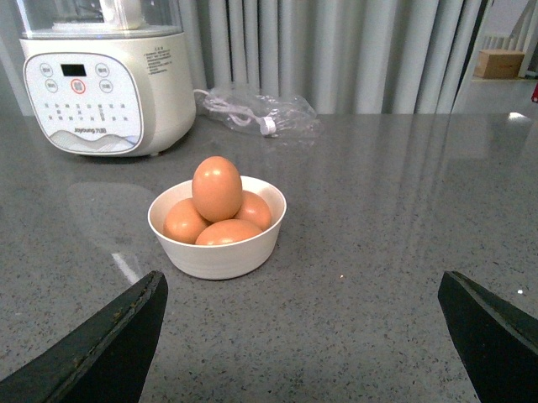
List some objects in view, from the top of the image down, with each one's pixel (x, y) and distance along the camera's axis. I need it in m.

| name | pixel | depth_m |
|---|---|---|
| white soymilk maker | [102, 77] | 0.407 |
| clear plastic bag | [240, 107] | 0.619 |
| brown egg | [216, 183] | 0.268 |
| brown egg | [254, 209] | 0.300 |
| brown egg | [182, 223] | 0.284 |
| brown egg | [224, 232] | 0.262 |
| white bowl | [232, 260] | 0.255 |

